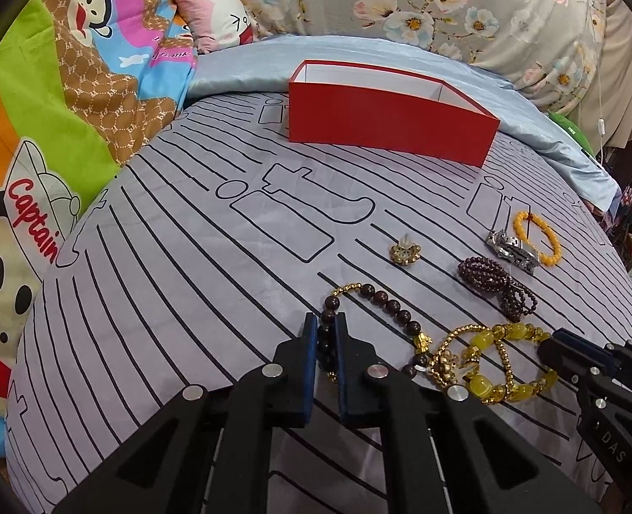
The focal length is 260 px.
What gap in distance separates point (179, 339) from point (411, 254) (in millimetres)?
142

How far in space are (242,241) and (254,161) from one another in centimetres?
9.8

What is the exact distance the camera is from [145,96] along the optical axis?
0.302 m

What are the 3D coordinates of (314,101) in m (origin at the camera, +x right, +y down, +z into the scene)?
(-0.003, -0.145, 0.212)

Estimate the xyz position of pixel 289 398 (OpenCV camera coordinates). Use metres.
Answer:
(-0.008, 0.041, 0.066)

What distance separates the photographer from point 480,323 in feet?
0.426

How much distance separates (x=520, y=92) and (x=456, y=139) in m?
1.197

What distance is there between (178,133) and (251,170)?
147mm

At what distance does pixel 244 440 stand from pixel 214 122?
33.4cm

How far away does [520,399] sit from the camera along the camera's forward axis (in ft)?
0.309

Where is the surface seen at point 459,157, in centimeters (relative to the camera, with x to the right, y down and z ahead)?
(16.1, -11.2, 24.5)

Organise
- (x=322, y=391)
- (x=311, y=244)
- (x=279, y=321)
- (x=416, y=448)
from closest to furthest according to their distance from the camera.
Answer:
(x=416, y=448) → (x=322, y=391) → (x=279, y=321) → (x=311, y=244)

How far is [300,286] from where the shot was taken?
0.142 m

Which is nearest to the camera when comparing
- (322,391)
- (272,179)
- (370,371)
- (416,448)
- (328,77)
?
(416,448)

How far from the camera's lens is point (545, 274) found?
6.07 inches

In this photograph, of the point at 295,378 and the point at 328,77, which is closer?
the point at 295,378

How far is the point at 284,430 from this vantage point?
0.095 meters

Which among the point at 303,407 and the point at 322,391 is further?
the point at 322,391

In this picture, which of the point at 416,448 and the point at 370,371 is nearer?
the point at 416,448

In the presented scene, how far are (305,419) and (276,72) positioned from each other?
1.486ft

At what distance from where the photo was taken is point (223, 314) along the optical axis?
0.423ft

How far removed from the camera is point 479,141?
22.4 centimetres

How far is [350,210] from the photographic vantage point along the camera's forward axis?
0.182m
